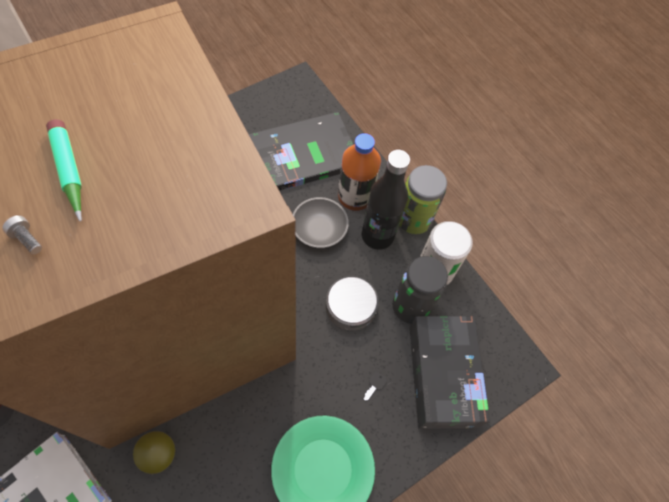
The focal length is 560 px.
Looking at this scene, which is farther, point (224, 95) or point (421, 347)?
point (421, 347)

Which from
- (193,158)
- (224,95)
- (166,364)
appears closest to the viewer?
(193,158)

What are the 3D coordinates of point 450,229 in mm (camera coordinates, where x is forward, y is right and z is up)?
(874, 181, 33)

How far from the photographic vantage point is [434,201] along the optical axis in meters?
0.909

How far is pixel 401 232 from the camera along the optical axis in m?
1.007

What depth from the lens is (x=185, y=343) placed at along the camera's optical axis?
0.608m

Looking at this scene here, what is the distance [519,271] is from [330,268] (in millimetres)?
1100

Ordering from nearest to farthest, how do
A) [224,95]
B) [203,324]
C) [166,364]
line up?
1. [224,95]
2. [203,324]
3. [166,364]

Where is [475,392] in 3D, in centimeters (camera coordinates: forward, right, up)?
(82.7, 20.8, -20.9)

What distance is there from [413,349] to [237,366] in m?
0.286

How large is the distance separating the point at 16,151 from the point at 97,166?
0.075 meters

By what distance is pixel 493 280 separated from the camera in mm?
1850

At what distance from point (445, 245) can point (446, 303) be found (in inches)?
5.26

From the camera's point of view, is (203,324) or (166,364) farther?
(166,364)

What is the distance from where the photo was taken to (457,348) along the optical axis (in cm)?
85.5

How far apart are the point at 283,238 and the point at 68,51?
292mm

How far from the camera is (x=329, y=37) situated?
7.521ft

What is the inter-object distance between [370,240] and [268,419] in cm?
34.0

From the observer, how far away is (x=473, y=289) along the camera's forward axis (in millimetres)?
965

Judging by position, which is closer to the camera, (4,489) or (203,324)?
(203,324)

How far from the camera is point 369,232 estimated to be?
94.9cm

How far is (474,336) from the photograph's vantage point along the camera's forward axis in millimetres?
865

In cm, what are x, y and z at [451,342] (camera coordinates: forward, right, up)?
(85.9, 17.9, -14.0)
